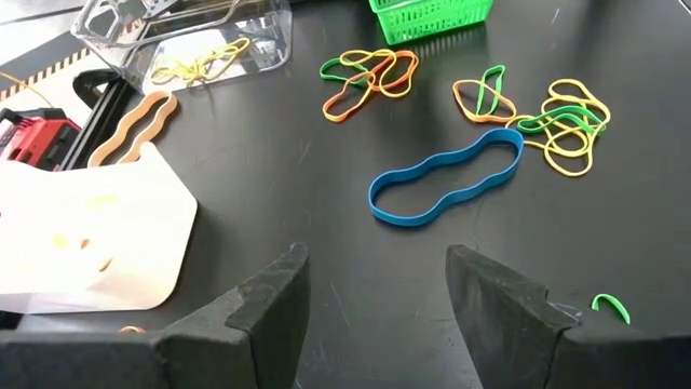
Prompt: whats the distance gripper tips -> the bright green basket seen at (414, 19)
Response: About 39.0 centimetres from the bright green basket seen at (414, 19).

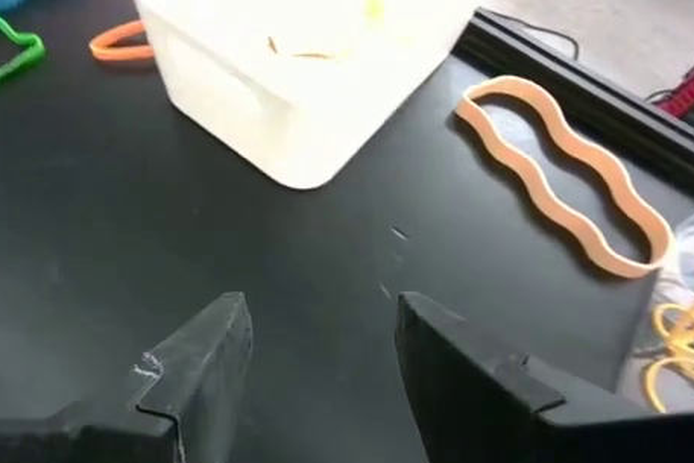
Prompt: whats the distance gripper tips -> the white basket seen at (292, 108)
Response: About 13.1 centimetres from the white basket seen at (292, 108).

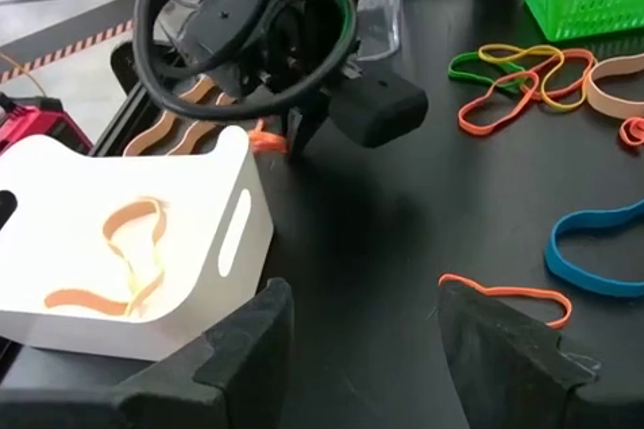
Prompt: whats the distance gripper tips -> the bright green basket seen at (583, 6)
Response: About 38.6 centimetres from the bright green basket seen at (583, 6).

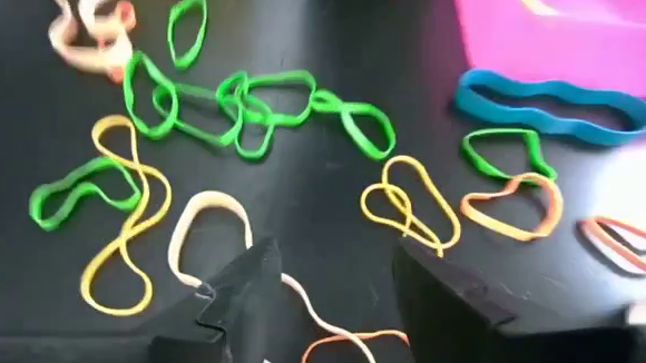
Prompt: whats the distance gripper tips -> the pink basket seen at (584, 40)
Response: About 27.8 centimetres from the pink basket seen at (584, 40).

